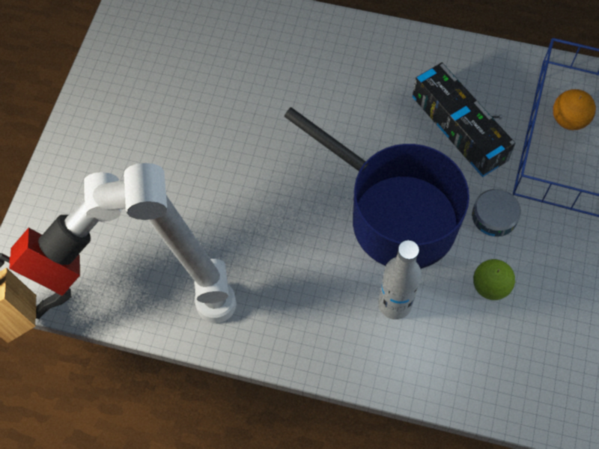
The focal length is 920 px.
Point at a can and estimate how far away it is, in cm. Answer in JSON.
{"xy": [496, 212], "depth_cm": 165.9}
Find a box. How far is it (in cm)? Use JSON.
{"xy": [463, 119], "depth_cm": 170.7}
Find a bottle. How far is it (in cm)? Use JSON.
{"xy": [400, 282], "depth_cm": 147.1}
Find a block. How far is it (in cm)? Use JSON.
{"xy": [15, 306], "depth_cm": 145.1}
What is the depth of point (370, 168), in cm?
164.9
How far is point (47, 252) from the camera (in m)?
1.417
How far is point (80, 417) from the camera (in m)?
2.161
